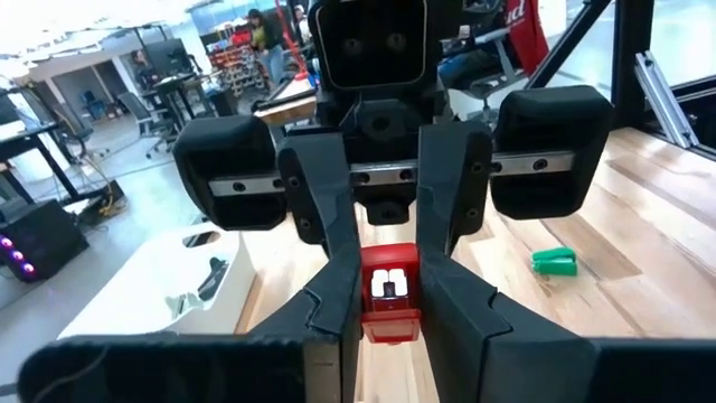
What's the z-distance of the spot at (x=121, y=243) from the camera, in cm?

Approx. 298.6 cm

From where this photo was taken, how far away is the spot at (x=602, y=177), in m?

Approx. 0.480 m

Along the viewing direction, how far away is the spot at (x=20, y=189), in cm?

Approx. 300.2 cm

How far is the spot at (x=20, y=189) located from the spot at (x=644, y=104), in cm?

Approx. 409.7 cm

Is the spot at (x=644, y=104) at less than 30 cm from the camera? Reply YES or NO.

NO

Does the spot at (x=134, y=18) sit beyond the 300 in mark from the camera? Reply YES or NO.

NO

